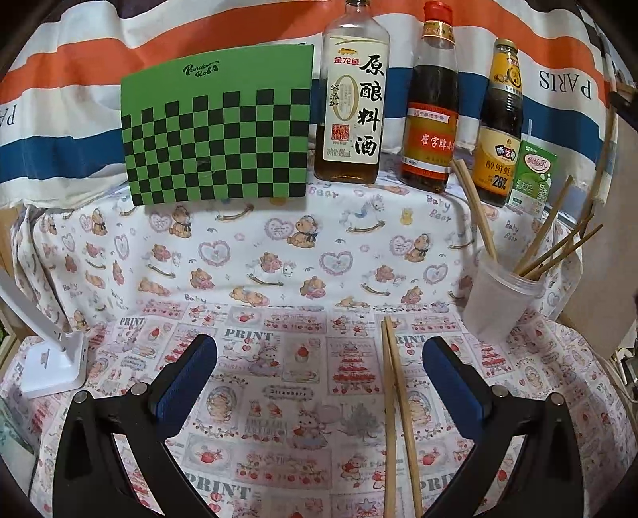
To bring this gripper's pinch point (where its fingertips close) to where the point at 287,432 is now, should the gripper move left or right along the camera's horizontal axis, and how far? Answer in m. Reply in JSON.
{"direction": "left", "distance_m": 0.024}

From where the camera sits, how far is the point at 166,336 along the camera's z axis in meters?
0.234

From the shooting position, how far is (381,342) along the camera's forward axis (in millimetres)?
255

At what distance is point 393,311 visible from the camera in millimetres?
298

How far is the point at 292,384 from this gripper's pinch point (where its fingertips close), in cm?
10.7

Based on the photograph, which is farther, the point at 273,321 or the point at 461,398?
the point at 273,321

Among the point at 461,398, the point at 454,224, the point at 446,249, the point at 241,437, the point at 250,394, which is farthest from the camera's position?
the point at 446,249

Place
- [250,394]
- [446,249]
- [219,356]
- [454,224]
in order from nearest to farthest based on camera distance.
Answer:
1. [250,394]
2. [219,356]
3. [454,224]
4. [446,249]

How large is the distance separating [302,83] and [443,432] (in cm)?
30.9

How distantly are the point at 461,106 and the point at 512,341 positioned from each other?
320 millimetres

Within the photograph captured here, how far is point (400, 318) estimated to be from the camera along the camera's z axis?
11.38 inches

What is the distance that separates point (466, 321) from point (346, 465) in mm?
231

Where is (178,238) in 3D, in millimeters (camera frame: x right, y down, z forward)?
(-151, -30, 235)

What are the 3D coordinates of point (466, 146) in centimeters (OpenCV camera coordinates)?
(19.9, -15.9, 25.4)

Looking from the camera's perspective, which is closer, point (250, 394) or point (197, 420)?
point (197, 420)

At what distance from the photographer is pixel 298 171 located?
189 millimetres

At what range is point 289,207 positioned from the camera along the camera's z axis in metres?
0.227

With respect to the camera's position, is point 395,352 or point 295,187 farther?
point 395,352

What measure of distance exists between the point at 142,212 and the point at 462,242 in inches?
14.67

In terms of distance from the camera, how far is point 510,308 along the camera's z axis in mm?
212

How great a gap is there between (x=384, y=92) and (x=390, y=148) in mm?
82

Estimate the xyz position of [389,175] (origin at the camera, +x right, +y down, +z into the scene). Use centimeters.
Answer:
(9.2, -11.5, 28.7)

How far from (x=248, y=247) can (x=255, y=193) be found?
0.069 m

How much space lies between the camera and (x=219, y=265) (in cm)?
25.6

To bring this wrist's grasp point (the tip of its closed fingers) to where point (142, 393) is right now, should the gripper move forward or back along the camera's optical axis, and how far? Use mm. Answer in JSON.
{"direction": "back", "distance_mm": 71}

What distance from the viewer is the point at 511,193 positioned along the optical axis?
275 mm

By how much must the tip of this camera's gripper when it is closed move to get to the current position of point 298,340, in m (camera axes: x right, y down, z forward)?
(-0.020, 0.044, 0.122)
